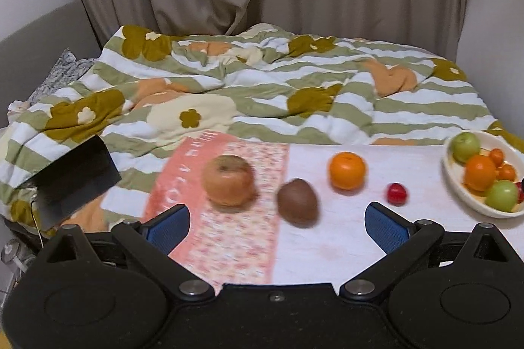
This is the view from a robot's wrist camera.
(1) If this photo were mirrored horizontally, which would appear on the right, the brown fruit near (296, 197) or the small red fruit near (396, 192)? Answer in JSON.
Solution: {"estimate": "the brown fruit"}
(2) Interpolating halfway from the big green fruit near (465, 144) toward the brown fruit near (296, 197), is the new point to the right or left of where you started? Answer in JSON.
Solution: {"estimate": "left"}
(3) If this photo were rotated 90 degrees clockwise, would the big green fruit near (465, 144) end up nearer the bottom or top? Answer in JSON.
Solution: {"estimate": "bottom"}
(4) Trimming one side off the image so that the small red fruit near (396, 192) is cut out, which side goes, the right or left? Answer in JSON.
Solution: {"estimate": "right"}
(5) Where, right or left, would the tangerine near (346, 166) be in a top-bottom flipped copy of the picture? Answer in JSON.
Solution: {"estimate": "right"}
